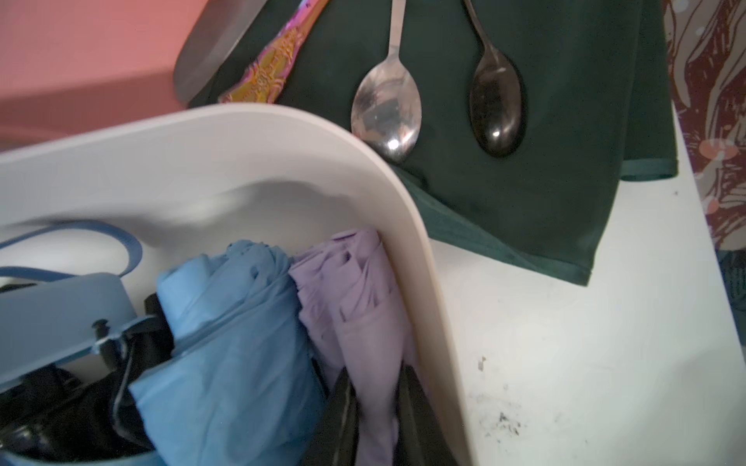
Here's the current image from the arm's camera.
If I wanted my jaws lined up with the storage box seen at 403,225, how far would I slide sideways (metres)?
right: 0.009 m

Given the gripper's current pointing direction, how far ahead of the fingertips is the storage box seen at 403,225 (metres)?
0.013 m

To aim at the storage box seen at 403,225, must I shift up or down in what my camera sees?
[A] up [B] down
A

